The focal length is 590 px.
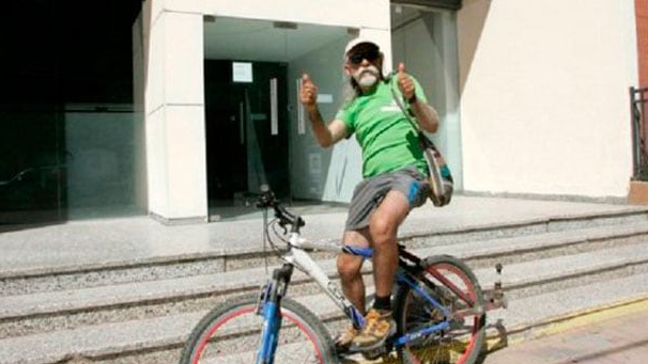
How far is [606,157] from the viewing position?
7.46m

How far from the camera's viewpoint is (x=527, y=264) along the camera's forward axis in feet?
17.6

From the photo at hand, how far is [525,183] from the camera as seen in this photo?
8731 mm

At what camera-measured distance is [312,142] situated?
346 inches

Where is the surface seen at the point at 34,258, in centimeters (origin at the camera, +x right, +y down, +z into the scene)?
(-225, 60, 472)

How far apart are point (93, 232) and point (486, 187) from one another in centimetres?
594

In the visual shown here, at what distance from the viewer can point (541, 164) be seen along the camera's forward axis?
8.42 metres

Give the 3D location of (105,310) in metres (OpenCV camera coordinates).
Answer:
(-1.43, 0.84, 3.94)

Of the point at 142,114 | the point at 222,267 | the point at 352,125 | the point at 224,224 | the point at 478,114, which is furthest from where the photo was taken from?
the point at 478,114

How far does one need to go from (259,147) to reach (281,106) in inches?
28.4

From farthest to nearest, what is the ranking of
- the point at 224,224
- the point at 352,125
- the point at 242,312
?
1. the point at 224,224
2. the point at 352,125
3. the point at 242,312

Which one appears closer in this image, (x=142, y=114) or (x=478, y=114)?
(x=142, y=114)

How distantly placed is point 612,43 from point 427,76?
3372mm

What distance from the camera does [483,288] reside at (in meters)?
4.71

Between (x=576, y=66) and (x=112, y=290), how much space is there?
6490mm

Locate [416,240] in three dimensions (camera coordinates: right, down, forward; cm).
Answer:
(87, 55, 550)

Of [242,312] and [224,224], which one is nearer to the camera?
[242,312]

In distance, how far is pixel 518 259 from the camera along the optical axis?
17.7 feet

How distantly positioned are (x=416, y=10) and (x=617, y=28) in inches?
134

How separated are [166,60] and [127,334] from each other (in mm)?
3841

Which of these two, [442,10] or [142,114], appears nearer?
[142,114]

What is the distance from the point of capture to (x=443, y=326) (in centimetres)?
351

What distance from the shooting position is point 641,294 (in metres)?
4.90
